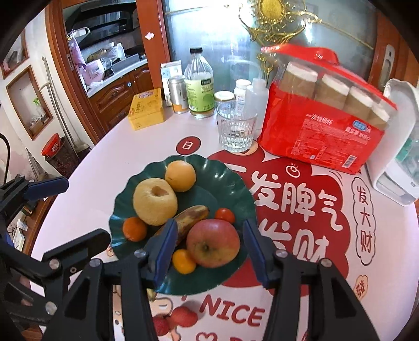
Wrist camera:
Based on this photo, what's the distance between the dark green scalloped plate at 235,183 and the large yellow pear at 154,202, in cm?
Around 13 centimeters.
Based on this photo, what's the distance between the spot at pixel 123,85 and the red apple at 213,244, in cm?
Around 148 centimeters.
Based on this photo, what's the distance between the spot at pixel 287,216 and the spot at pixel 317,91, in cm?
Around 22 centimeters.
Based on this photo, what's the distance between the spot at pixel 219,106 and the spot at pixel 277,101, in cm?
Around 19 centimeters.
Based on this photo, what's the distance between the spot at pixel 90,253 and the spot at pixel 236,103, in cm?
Around 42 centimeters.
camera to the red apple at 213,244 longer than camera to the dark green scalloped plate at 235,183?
No.
